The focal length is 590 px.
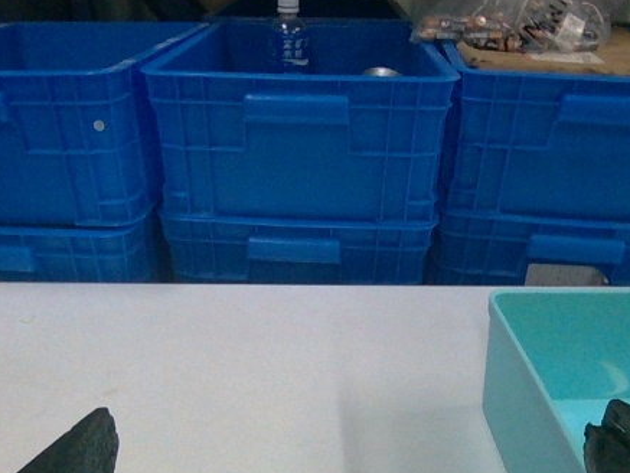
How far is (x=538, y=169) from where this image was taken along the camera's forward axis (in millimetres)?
652

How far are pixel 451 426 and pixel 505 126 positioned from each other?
343 millimetres

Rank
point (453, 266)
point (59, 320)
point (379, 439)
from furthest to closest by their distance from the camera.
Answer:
point (453, 266), point (59, 320), point (379, 439)

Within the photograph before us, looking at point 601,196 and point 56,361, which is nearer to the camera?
point 56,361

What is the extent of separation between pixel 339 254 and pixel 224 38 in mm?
476

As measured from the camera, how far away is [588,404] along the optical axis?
45.7cm

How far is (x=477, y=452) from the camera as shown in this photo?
412 millimetres

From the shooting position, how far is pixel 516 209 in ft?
2.214

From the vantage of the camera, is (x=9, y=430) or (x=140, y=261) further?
(x=140, y=261)

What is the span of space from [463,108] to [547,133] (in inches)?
3.64

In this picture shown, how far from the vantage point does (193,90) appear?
1.944 feet

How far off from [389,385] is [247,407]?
11.9 centimetres

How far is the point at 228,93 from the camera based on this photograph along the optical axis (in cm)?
59.0

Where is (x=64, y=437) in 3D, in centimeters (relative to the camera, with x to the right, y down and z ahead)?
(-3.9, 3.1, 8.7)

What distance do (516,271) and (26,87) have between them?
0.565 metres

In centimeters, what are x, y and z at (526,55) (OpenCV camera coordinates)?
(27.1, -23.1, 77.2)

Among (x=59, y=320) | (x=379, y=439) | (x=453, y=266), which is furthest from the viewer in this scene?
(x=453, y=266)

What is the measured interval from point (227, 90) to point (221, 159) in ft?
0.241

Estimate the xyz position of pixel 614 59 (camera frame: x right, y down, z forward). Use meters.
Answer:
(0.382, -0.225, 0.769)

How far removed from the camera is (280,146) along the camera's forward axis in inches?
24.20

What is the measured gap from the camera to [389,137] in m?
0.607

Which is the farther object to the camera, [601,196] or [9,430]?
[601,196]

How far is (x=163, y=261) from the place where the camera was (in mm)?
697
